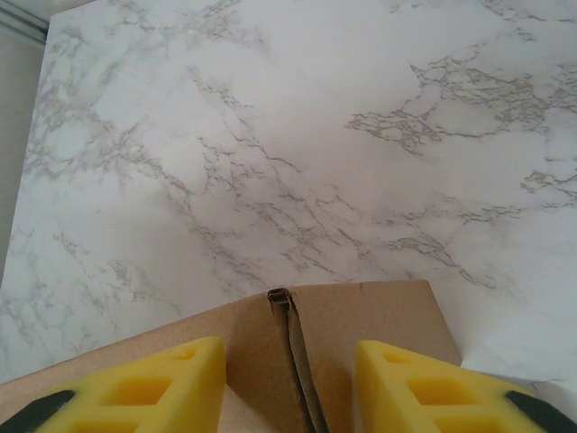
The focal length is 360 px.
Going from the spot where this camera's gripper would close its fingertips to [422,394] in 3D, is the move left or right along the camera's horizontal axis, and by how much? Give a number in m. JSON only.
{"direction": "right", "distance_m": 0.026}

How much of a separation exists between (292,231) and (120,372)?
207 mm

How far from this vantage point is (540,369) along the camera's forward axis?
0.598 ft

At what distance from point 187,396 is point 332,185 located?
209 mm

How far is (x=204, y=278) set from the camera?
318 mm

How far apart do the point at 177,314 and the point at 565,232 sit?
0.992 ft

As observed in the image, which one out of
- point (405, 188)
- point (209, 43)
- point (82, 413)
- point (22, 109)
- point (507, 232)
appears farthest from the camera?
point (22, 109)

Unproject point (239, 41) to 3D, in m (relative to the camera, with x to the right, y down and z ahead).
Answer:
(-0.045, -0.164, 0.324)

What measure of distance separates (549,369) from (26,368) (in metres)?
0.60

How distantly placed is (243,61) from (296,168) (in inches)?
4.70

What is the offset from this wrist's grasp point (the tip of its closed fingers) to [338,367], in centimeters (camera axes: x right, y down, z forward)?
(1.2, 0.2, -0.3)

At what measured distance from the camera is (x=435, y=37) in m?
0.23

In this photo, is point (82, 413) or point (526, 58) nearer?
point (82, 413)

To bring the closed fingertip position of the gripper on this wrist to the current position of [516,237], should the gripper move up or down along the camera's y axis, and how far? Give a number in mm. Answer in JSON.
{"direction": "up", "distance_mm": 26}

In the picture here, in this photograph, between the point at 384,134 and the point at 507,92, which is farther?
the point at 384,134

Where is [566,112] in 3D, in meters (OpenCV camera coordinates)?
(0.148, -0.057, 0.187)

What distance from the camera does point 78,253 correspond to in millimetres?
439

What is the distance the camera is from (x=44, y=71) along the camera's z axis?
1.798 feet

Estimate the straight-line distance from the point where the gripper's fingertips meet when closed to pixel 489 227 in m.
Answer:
0.16

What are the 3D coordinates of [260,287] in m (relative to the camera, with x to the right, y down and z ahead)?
(-0.023, 0.054, 0.284)

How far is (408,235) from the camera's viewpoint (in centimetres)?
22.5

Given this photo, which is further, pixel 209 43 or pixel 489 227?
pixel 209 43

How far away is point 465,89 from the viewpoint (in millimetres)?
215

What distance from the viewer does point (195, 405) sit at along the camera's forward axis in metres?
0.07

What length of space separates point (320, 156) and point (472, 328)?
151mm

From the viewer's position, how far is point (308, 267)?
262mm

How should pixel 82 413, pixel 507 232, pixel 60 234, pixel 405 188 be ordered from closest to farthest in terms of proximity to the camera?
1. pixel 82 413
2. pixel 507 232
3. pixel 405 188
4. pixel 60 234
